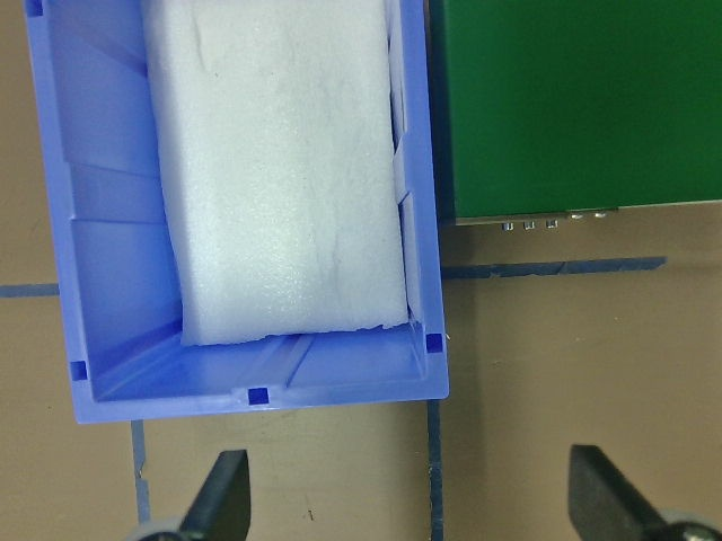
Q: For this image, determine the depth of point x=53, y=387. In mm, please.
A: Point x=53, y=387 appears at a camera distance of 432 millimeters.
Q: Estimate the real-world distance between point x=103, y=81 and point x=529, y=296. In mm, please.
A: The Euclidean distance from point x=103, y=81 to point x=529, y=296 measures 338 millimeters.
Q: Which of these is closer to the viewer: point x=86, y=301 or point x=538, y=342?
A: Of point x=86, y=301 and point x=538, y=342, nearest the camera position is point x=86, y=301.
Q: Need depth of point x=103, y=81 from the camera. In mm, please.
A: Point x=103, y=81 sits 325 millimeters from the camera.
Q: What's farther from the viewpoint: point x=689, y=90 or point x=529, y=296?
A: Between point x=689, y=90 and point x=529, y=296, the greater distance from the camera belongs to point x=529, y=296.
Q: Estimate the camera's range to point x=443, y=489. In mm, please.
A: In this image, the depth of point x=443, y=489 is roughly 430 millimeters.
